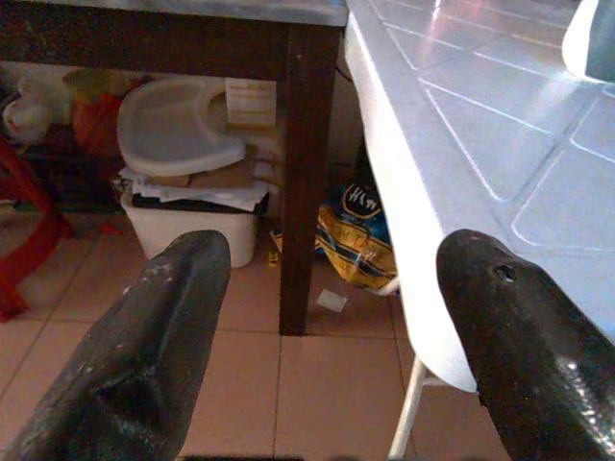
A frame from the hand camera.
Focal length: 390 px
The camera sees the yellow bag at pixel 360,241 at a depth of 0.872 meters.
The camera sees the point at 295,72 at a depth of 0.472 meters.
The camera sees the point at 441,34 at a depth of 0.374 meters.
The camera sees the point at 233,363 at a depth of 0.824 meters.
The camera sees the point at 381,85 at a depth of 0.260 meters.
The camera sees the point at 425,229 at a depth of 0.160 meters.
